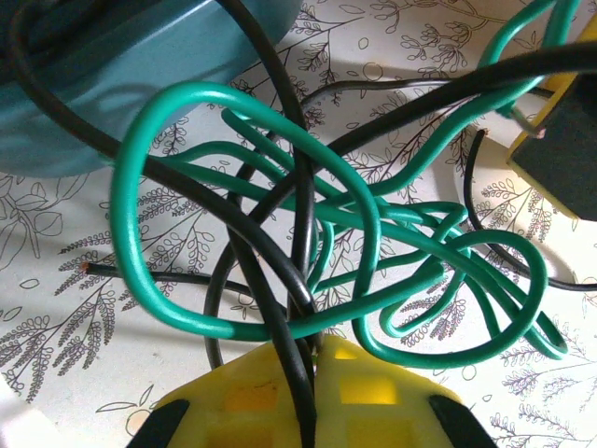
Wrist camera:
Input: Seen from the camera, which is farther off, the spot at <486, 375> or the spot at <160, 404>?
A) the spot at <486, 375>
B) the spot at <160, 404>
Output: A) the spot at <486, 375>
Input: Could you estimate how far the spot at <577, 231> is from the camera?
A) 16cm
B) 26cm
Output: A) 16cm
Input: Say the depth of the spot at <426, 35>.
A) 43cm
B) 70cm
C) 16cm
D) 27cm
Output: C) 16cm
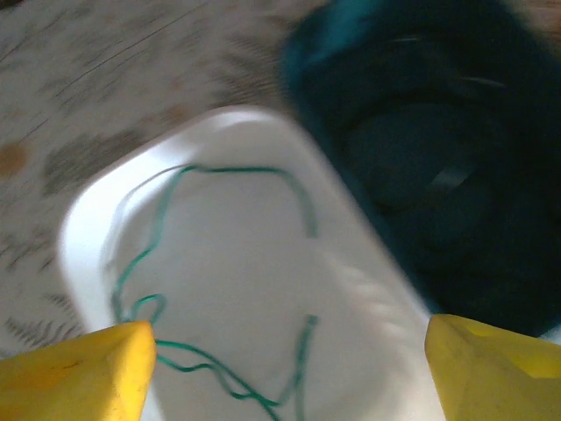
Input: Seen from the camera, which is farther off, the spot at <7, 139> or the spot at <313, 37>?
A) the spot at <7, 139>
B) the spot at <313, 37>
Output: A) the spot at <7, 139>
Input: Could you estimate how far the spot at <308, 71> is from the camera?
A) 27cm
B) 42cm
Output: A) 27cm
Input: Say the depth of the spot at <329, 258>.
A) 15cm
B) 25cm
C) 8cm
Output: B) 25cm
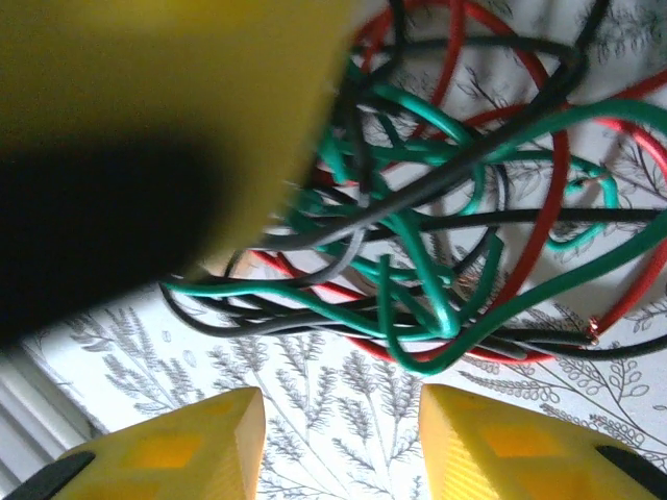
Input: Seen from the camera, which is farther off, the spot at <238, 464> or the spot at <401, 394>?
A) the spot at <401, 394>
B) the spot at <238, 464>
Output: A) the spot at <401, 394>
Input: Could you estimate how far the spot at <513, 27> is from the camera?
A) 5cm
B) 22cm
C) 11cm
Output: C) 11cm
Input: Say the depth of the spot at <559, 175>.
A) 8cm
B) 4cm
C) 6cm
Output: A) 8cm
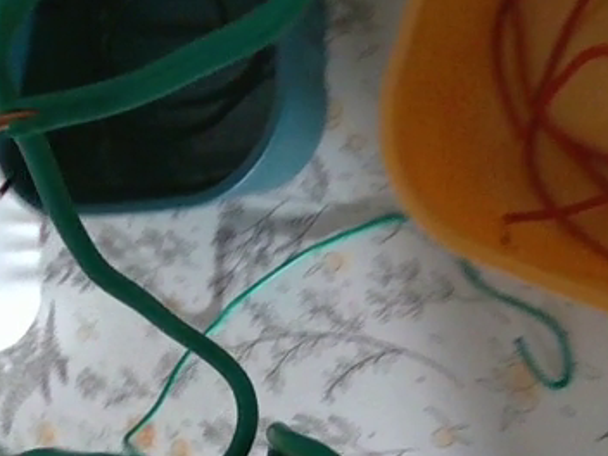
Input: Seen from the camera, which is farther off, the spot at <164, 392> or the spot at <296, 59>?
A) the spot at <164, 392>
B) the spot at <296, 59>
Output: A) the spot at <164, 392>
Input: Could you estimate how far the spot at <458, 354> is from the camera?
A) 28cm
B) 55cm
C) 14cm
D) 7cm
Output: A) 28cm
Input: Say the depth of the spot at <360, 140>.
A) 134cm
B) 64cm
C) 30cm
Output: C) 30cm
